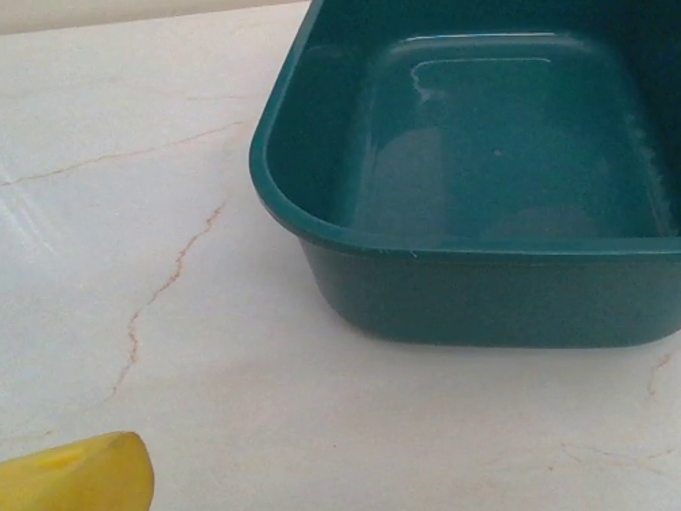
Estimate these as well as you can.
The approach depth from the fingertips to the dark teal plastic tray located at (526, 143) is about 7.4 in.
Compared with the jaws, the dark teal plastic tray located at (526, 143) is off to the right.
